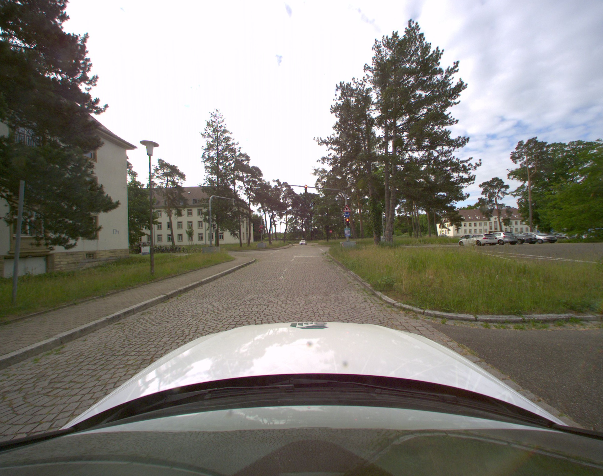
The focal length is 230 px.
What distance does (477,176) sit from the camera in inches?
839

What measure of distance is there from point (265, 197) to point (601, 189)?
44310 millimetres

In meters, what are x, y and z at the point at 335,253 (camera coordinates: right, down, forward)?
(2.49, 1.40, 18.83)

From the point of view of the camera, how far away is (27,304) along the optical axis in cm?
502

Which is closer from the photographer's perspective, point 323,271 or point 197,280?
point 197,280

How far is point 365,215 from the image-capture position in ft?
148

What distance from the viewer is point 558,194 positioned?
24.2 meters

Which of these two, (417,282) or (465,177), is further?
(465,177)

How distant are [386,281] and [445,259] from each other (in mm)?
2938

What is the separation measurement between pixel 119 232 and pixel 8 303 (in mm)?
22203

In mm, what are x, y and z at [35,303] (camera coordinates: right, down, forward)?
(-6192, 1523, 5176)

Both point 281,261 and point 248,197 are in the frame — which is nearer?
point 281,261

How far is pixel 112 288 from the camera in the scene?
6.91 m

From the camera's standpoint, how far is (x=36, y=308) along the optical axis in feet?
16.4

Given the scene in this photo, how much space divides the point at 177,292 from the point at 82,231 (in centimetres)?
901

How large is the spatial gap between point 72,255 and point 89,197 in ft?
44.5

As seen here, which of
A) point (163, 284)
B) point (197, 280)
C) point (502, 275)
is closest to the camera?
point (502, 275)

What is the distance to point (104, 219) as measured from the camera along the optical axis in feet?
69.9

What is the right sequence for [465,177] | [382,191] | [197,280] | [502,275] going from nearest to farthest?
[502,275], [197,280], [465,177], [382,191]

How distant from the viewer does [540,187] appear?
66845 mm

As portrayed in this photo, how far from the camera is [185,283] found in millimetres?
8361

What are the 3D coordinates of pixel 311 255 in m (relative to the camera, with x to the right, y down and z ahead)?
(0.55, 1.73, 21.47)

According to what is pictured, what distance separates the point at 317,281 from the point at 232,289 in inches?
117
